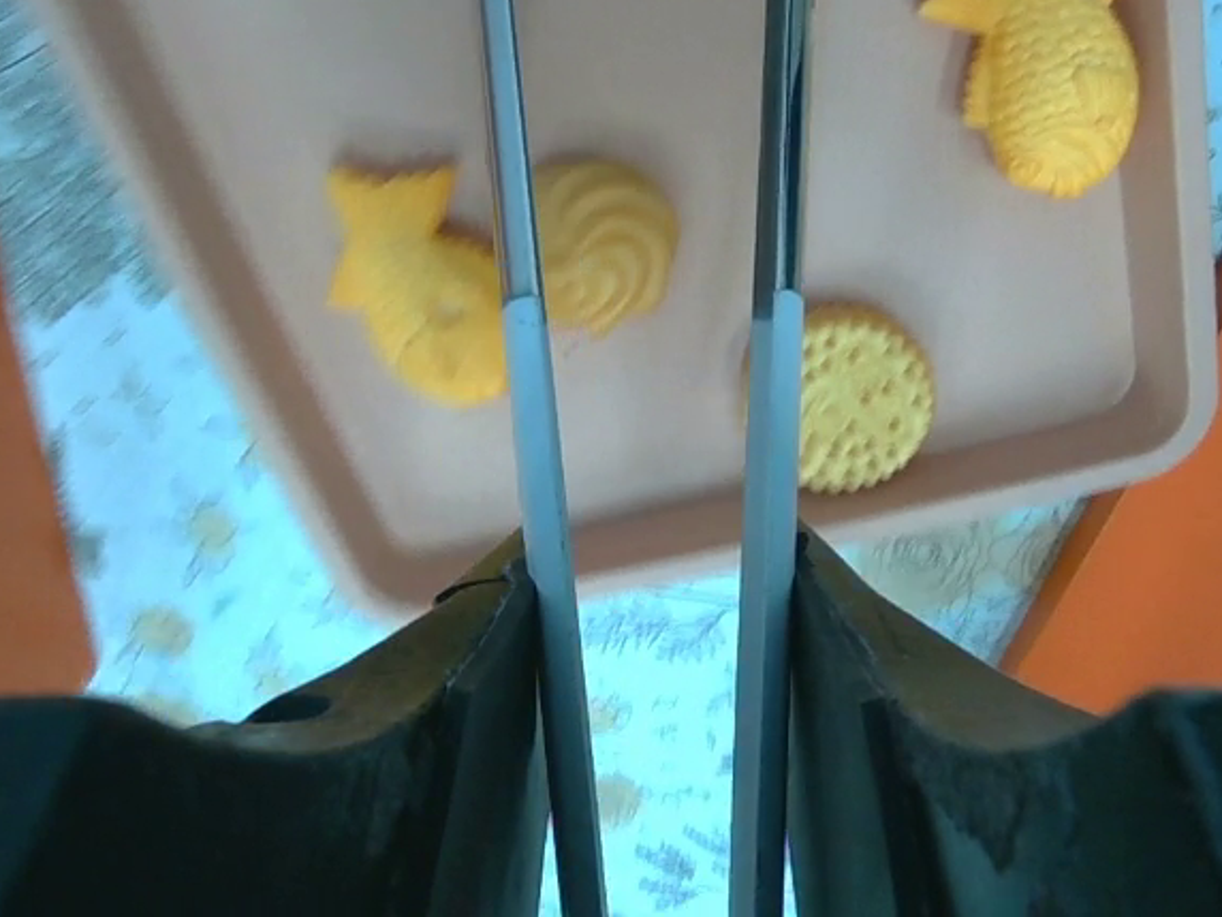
- With the swirl at pixel (605, 210) as the goal, is the required motion of the round cookie at pixel (868, 381) to the left or to the right in the image? Return JSON.
- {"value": "left"}
- In the photo, is the tray at pixel (259, 13) further right or further left than the swirl at pixel (605, 210)? Return JSON.
- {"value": "left"}
- With fingers that open to 2cm, is the swirl at pixel (605, 210) narrow enough for the gripper to close around it? Return JSON.
- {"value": false}
- Image-space vertical direction of the tray at pixel (259, 13) relative to the round cookie at pixel (868, 381): up or down? Return JSON.
- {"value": "up"}
- Starting at the swirl at pixel (605, 210) in the picture, would you move down or up to reach the tray at pixel (259, 13)? Return JSON.
- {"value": "up"}
